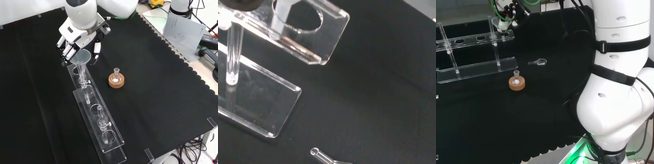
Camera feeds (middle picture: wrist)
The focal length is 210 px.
Next, the distance between the surface at (322, 38) and the spoon at (323, 157). Answer in mm. -> 205 mm
So how far away from us is the spoon at (323, 157) in this picture? Answer in mm. -> 318 mm
Which one is closer to the lens, the surface at (276, 151) or the surface at (285, 15), in this image? -> the surface at (285, 15)
